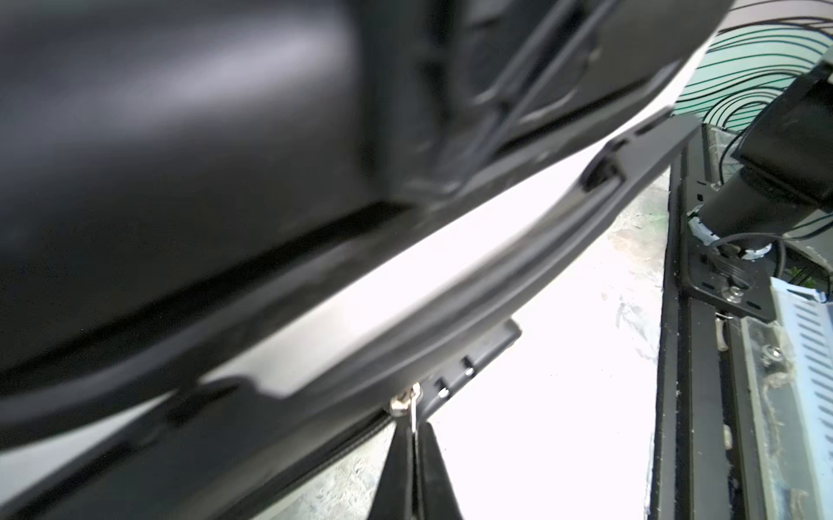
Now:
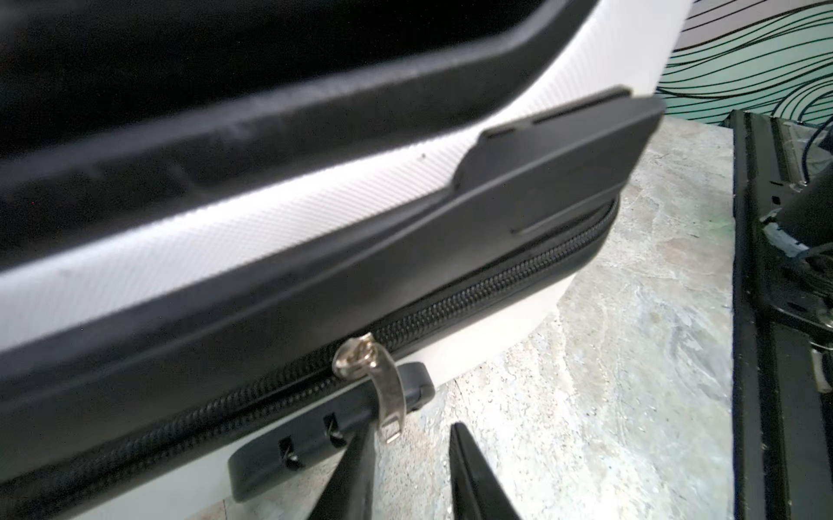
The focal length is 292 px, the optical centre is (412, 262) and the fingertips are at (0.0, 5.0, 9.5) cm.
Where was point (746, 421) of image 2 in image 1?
[666, 374]
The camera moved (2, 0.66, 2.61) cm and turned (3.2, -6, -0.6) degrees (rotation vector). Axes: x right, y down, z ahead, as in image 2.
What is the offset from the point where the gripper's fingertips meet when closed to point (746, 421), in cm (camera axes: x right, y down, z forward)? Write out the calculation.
Same point in image 1: (666, 374)
Lens distortion: small, but non-square pixels can throw off triangulation
Estimated depth ≈ 17.2 cm
Right of the camera ≈ 19.8 cm
Down from the camera ≈ 8.8 cm
Offset = (right, down, depth) - fingertips = (19.8, 8.8, 17.2) - (0.0, 5.0, 9.5) = (19.8, 3.8, 7.7) cm
Would the fingertips close on that exact spot? no
